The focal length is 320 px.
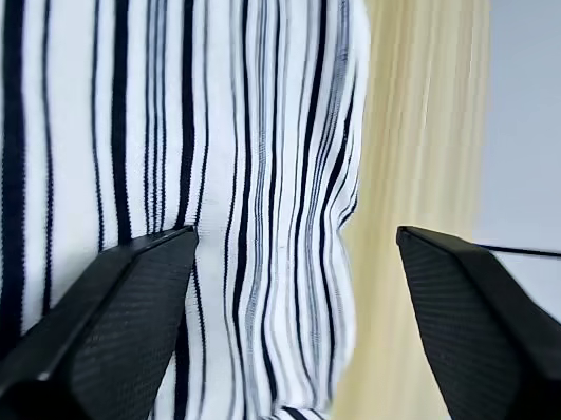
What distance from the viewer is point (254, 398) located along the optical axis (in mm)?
124

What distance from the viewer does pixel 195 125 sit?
0.104 metres

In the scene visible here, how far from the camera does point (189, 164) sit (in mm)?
103

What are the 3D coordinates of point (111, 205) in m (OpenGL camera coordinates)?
(-0.042, 0.001, -0.083)

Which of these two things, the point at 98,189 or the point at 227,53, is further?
the point at 227,53

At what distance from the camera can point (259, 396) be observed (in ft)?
0.418

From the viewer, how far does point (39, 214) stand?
0.232ft

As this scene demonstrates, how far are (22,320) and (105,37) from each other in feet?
0.219

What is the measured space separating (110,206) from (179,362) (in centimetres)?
5.1

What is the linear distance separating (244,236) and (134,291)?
55 mm

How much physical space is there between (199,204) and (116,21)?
0.172 ft

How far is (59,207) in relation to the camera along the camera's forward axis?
7.3 centimetres

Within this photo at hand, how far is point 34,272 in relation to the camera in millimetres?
69

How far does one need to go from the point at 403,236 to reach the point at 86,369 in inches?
3.32

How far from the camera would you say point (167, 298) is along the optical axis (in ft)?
0.286

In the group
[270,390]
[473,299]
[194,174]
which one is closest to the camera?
[473,299]

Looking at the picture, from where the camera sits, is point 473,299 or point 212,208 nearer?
point 473,299

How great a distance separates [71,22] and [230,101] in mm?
48

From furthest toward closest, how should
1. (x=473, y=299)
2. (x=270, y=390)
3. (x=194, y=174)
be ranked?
(x=270, y=390)
(x=194, y=174)
(x=473, y=299)

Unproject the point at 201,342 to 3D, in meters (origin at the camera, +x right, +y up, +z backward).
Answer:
(-0.025, -0.043, -0.105)

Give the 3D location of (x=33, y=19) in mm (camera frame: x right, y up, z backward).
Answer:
(-52, 41, -72)

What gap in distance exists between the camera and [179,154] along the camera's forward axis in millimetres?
100
